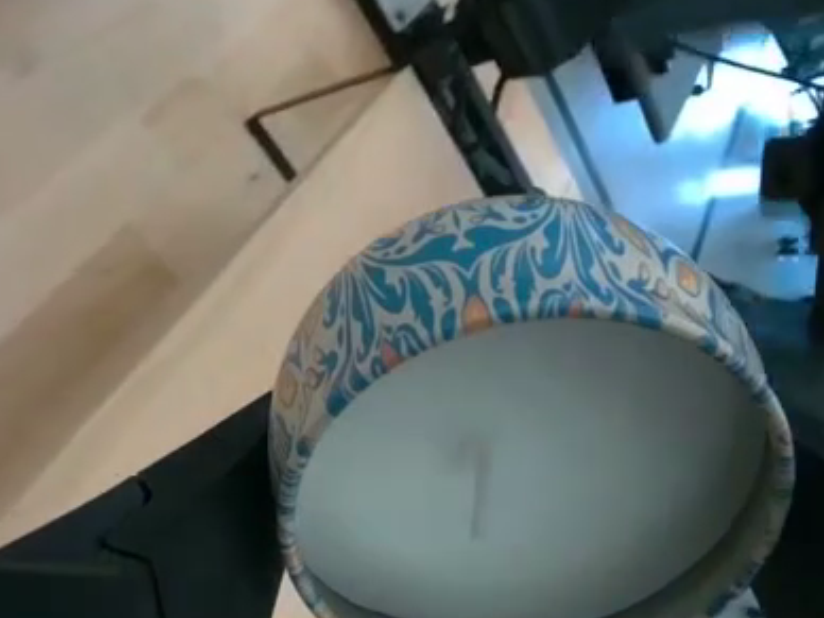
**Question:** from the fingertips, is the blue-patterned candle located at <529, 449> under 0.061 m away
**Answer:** yes

